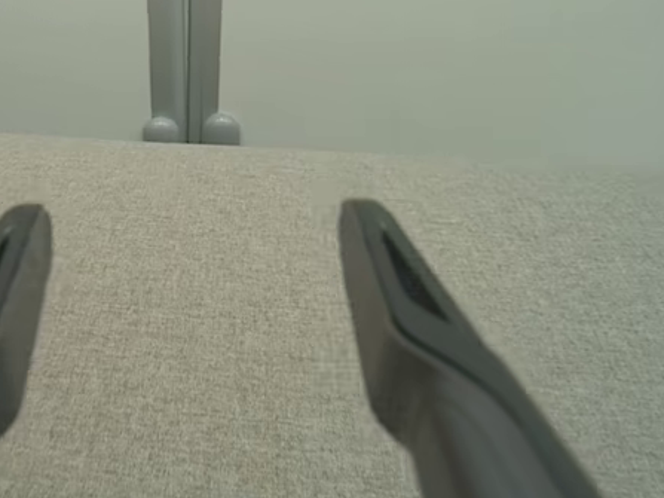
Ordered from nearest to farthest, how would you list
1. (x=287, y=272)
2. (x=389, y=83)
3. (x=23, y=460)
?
(x=23, y=460), (x=287, y=272), (x=389, y=83)

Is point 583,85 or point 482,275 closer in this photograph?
point 482,275

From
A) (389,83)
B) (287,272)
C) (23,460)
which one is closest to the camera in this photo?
(23,460)

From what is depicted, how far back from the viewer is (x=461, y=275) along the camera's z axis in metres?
0.335

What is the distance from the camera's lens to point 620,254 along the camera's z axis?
0.370m

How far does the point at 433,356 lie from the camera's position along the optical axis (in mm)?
87

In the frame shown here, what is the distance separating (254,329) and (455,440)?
20.5 centimetres

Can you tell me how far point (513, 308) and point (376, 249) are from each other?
0.753ft

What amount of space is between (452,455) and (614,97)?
2.350 feet

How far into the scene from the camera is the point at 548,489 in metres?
0.074

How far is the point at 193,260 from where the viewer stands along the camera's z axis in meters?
0.309

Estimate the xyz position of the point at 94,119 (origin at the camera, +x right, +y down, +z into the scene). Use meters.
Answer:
(-0.227, -0.123, 0.670)

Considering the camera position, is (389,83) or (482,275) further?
(389,83)

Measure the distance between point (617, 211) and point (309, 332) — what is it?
201 millimetres

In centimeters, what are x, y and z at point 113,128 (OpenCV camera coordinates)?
(-20.9, -11.5, 67.9)

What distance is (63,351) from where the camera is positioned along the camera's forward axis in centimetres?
25.4

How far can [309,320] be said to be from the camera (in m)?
0.290

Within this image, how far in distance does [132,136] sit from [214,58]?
0.367ft

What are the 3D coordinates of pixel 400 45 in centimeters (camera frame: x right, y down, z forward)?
(6.1, -18.4, 67.3)

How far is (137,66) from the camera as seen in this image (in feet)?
2.121

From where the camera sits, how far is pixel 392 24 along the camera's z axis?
66.1cm

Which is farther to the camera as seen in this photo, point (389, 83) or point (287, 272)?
point (389, 83)

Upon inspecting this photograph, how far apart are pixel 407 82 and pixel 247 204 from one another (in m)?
0.378
